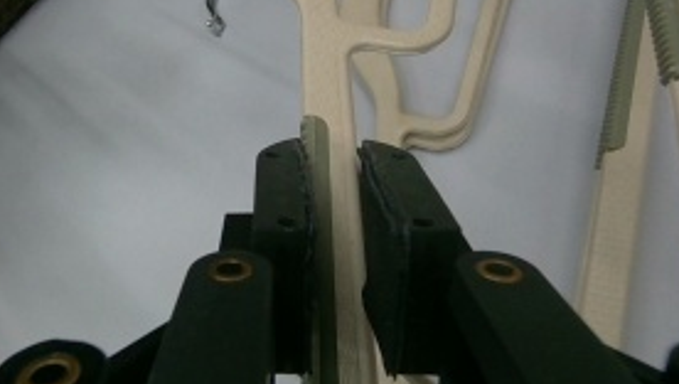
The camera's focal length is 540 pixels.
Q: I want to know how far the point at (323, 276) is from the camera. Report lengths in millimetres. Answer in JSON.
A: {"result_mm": 85}
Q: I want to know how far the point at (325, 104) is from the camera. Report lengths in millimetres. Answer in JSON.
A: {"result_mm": 95}
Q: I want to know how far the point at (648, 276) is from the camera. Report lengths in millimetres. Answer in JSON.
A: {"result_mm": 175}
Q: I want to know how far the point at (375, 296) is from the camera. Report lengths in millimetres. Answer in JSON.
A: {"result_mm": 84}
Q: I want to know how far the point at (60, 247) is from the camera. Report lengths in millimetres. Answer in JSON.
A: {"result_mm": 246}
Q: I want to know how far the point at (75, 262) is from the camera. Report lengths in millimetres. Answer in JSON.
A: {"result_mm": 240}
